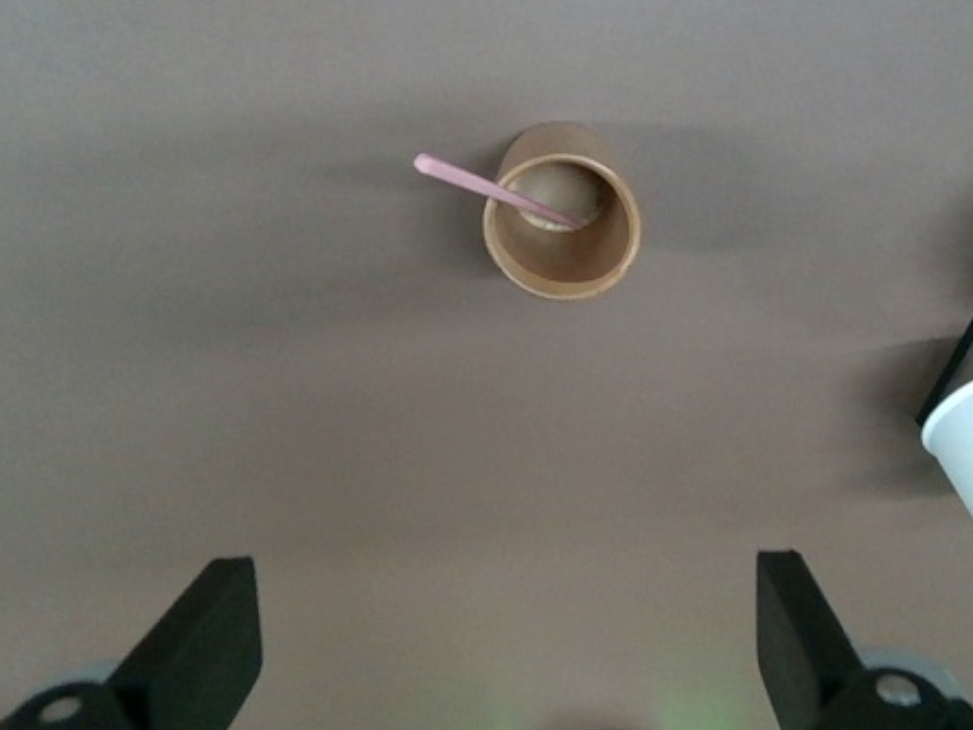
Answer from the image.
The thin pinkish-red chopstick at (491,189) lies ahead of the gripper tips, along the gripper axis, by 0.264 m.
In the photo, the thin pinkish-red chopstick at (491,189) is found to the left of the gripper.
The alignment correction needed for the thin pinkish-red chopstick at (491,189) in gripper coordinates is 0.023 m to the left and 0.063 m up.
